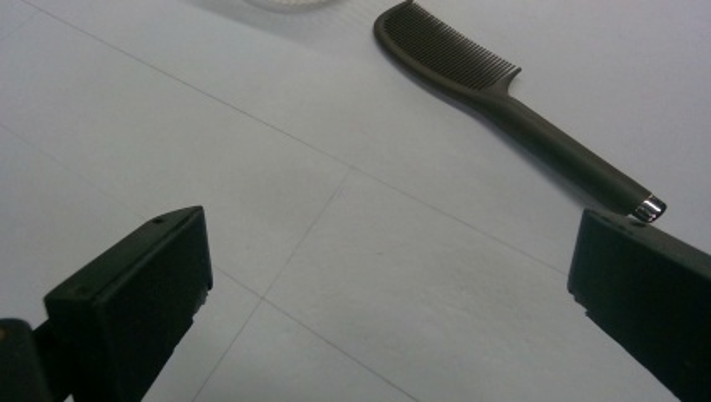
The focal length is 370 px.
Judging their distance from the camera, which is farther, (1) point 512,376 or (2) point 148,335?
(1) point 512,376

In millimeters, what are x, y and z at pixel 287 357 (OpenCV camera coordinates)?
(-34, 80, 184)

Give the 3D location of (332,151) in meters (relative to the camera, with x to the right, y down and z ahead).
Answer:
(-0.014, -0.031, 0.230)

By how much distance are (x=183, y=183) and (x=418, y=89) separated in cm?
16.4

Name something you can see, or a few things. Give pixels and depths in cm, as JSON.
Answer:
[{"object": "comb", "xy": [502, 101], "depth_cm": 22.1}]

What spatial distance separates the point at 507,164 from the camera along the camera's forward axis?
21.8cm

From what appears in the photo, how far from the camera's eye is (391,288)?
0.636 ft

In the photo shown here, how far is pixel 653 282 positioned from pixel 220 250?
193 millimetres

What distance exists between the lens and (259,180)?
225 millimetres

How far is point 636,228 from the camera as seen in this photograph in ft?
0.257

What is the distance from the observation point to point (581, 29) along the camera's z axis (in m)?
0.257

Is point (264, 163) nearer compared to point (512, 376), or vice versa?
point (512, 376)

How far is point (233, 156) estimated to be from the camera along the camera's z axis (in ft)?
0.763

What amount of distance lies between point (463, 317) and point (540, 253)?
5.5 centimetres

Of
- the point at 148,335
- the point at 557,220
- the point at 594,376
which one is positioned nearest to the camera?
the point at 148,335

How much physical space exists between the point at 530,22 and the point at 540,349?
0.222 meters

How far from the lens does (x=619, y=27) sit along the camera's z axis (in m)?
0.255

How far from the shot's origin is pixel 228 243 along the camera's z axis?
0.688ft
